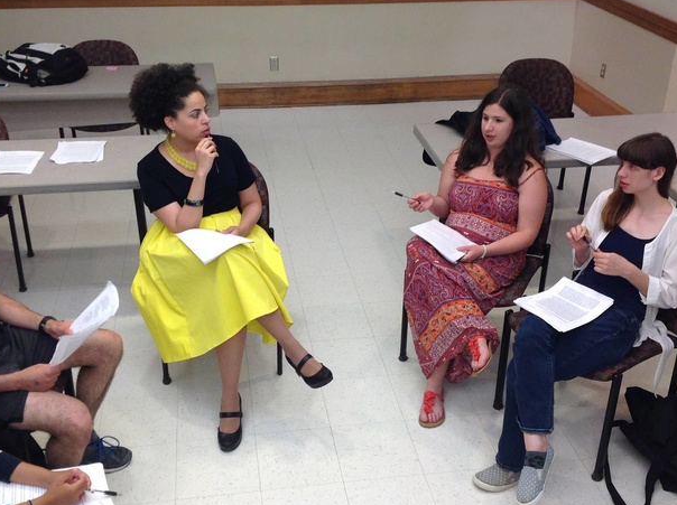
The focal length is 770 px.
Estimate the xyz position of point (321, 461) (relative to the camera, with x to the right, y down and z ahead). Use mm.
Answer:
(-60, 717, 2659)

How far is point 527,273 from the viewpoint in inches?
115

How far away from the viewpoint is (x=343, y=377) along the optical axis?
3.05 metres

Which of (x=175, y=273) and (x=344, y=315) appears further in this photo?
(x=344, y=315)

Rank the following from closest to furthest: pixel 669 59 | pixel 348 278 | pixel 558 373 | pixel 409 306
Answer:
pixel 558 373, pixel 409 306, pixel 348 278, pixel 669 59

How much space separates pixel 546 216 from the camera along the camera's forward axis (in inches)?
114

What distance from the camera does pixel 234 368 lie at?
2.75 meters

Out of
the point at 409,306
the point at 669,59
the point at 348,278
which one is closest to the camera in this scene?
the point at 409,306

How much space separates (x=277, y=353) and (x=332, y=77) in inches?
135

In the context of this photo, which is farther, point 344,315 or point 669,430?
point 344,315

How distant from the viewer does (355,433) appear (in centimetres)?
278

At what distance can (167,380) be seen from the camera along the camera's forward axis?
302 cm

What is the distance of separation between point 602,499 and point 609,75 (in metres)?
3.91

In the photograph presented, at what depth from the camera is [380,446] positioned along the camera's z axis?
272cm

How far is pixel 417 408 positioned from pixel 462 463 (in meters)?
0.31

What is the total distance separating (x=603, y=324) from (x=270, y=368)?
1306 millimetres

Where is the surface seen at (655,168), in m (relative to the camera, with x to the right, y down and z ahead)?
(1.01, -0.27, 2.47)

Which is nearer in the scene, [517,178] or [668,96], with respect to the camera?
[517,178]

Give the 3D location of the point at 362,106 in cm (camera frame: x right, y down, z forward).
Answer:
(19, -113, 600)

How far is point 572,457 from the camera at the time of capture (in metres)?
2.69

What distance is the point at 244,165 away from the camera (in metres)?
2.92

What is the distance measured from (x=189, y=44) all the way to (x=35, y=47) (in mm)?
1641

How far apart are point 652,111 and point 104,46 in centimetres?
349
